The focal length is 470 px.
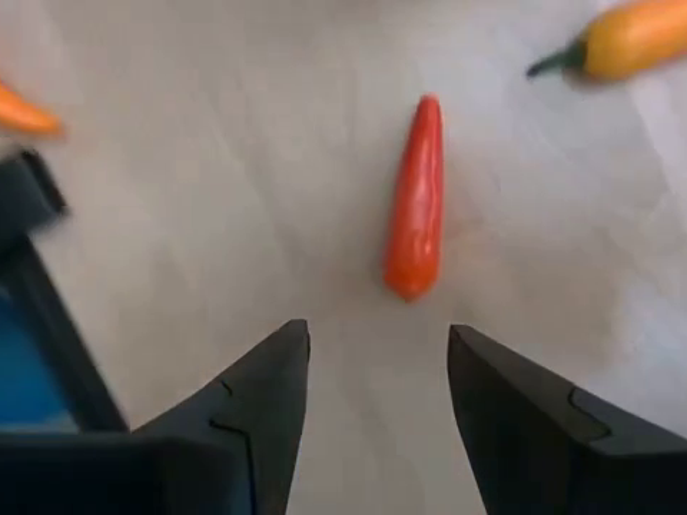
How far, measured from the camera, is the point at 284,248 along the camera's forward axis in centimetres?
14.3

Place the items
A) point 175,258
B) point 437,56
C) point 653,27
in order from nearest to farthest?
point 653,27 < point 437,56 < point 175,258

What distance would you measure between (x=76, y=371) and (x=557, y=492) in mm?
159

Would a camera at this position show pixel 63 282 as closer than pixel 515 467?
No

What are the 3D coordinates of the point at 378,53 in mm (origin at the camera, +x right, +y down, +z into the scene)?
(10, -57, 130)

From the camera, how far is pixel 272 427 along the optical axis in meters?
0.068

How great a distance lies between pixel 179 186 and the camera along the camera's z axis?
146mm

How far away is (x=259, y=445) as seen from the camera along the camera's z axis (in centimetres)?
6.2

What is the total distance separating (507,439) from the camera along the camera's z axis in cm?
7.7

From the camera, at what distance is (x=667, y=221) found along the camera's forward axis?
0.124m

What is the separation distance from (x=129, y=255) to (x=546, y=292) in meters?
0.130

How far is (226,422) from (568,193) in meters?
0.109

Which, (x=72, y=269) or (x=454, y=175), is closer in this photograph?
(x=454, y=175)

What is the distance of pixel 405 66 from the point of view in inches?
5.10

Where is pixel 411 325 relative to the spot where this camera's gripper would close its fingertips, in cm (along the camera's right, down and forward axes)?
(1.1, 0.1, 3.1)

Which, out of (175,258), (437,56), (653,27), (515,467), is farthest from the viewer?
(175,258)

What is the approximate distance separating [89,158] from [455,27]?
119 millimetres

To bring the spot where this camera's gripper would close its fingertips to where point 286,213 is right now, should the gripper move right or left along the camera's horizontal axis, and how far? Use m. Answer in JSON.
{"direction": "left", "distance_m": 0.027}

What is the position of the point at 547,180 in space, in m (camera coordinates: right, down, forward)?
(0.056, -0.021, 0.127)

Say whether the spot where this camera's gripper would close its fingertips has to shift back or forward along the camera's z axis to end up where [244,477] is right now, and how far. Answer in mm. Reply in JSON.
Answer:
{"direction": "back", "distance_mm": 54}

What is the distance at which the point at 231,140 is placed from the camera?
0.463ft

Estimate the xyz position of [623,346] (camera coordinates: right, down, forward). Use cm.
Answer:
(7.9, 2.5, 13.0)

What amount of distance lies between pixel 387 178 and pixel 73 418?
14.1cm

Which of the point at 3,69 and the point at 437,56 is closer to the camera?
the point at 437,56

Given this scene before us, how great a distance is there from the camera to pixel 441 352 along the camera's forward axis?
13.9 cm

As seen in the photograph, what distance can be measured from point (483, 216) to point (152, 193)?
102mm

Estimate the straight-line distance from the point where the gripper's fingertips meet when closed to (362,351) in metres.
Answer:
0.036
